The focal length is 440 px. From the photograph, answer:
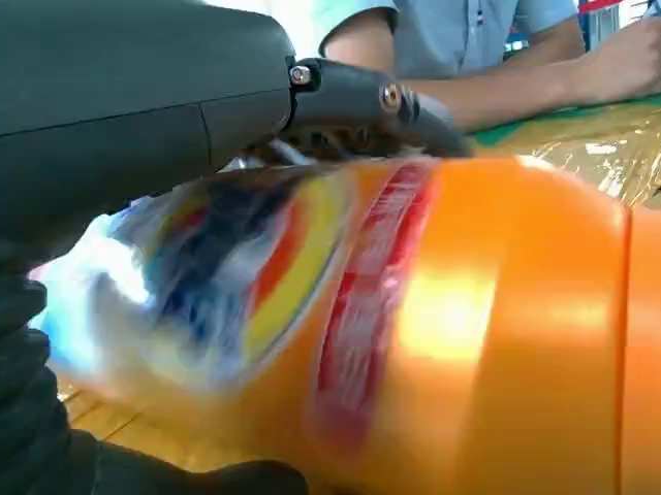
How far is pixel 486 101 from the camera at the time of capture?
0.479m

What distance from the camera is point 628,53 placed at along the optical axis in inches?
16.51

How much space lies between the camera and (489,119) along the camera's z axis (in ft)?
1.594

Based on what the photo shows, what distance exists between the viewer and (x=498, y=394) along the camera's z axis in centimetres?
7.4

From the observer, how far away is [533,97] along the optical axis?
46.4 centimetres

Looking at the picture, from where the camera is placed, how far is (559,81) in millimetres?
453

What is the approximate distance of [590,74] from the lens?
43.9 centimetres

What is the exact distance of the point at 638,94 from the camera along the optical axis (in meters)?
0.419

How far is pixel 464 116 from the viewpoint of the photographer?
1.600 feet
